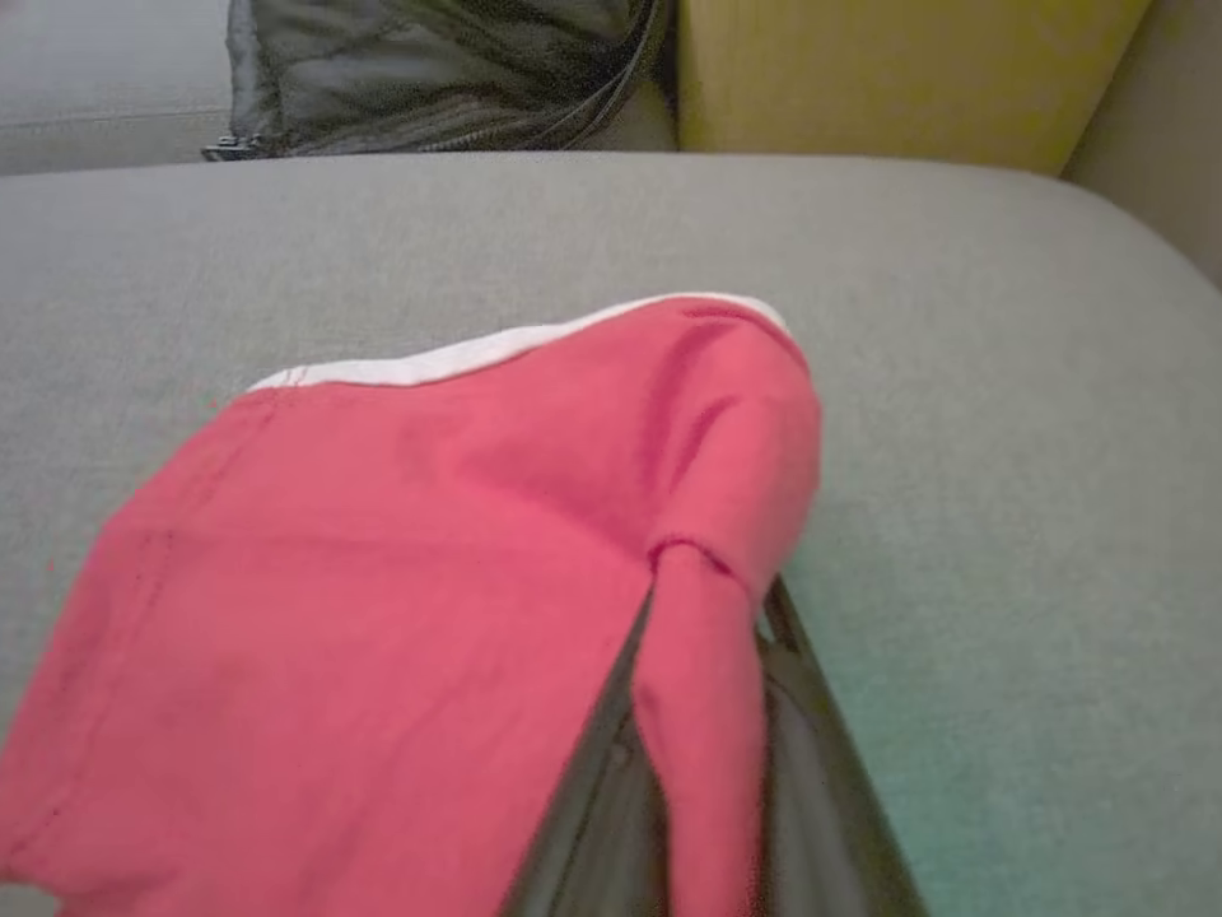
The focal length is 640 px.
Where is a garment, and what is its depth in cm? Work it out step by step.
Position in the image: (363, 74)
Edges: (232, 79), (639, 79)
Apparent span = 639 - 232 = 407 px
True span ≈ 26.5 cm
Depth = focal length * true span / apparent span = 640 * 26.5 / 407 = 41.7 cm
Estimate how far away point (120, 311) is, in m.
0.23
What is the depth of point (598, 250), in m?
0.28
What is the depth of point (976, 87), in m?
0.43
